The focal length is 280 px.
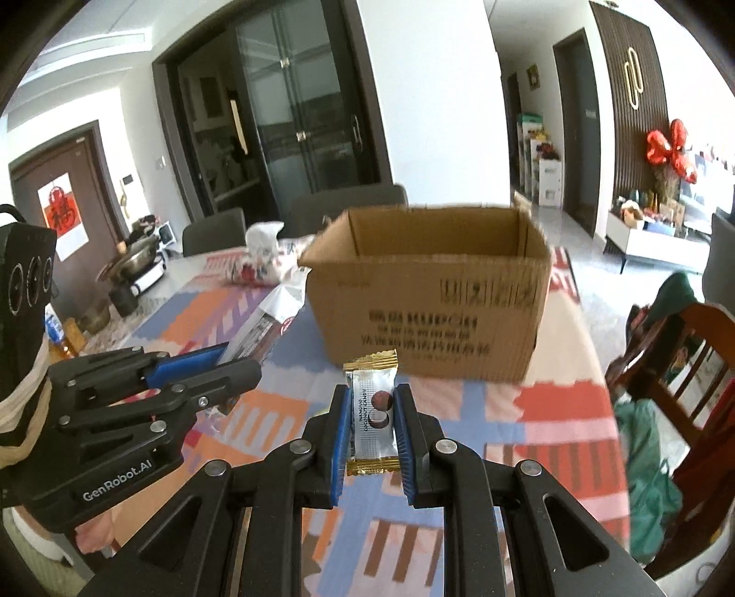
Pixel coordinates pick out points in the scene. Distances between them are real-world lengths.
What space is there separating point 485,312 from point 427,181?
1.27m

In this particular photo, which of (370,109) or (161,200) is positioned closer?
(370,109)

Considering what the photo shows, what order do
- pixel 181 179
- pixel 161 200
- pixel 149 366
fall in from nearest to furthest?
pixel 149 366 < pixel 181 179 < pixel 161 200

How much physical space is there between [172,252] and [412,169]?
74.38 inches

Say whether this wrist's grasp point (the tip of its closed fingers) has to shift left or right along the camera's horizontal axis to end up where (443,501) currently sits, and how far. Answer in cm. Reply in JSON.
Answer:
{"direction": "right", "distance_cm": 1.8}

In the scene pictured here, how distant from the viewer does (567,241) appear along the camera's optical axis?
2060mm

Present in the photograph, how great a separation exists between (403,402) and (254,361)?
7.8 centimetres

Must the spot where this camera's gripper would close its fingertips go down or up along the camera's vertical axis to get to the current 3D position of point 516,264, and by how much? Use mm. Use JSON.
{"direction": "up", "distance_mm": 76}

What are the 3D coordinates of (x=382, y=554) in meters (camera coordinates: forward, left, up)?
(0.168, -0.009, -0.192)

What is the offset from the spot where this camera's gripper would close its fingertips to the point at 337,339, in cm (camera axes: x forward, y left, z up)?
(18.6, 3.9, 1.0)

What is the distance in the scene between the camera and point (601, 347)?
1.10 meters

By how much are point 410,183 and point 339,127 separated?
521 millimetres

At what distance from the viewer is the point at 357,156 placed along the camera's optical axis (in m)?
1.37

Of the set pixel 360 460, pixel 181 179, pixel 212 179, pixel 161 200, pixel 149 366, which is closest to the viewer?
pixel 360 460

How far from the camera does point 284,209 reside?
1713 mm

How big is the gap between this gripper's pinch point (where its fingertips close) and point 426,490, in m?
0.07

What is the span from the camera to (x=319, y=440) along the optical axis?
3.18 inches

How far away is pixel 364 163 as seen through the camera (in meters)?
1.40

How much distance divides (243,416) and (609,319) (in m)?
1.82

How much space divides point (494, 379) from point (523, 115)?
13.834 ft

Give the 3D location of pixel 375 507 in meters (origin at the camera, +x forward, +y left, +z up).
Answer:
(0.204, -0.003, -0.165)

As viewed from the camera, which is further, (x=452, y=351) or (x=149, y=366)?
(x=452, y=351)

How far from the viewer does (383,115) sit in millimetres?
1124

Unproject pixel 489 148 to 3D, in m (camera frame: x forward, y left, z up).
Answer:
(1.105, -0.568, 0.807)

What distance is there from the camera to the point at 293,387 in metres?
0.34

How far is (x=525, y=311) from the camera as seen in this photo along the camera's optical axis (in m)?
0.22

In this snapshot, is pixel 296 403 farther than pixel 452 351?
Yes
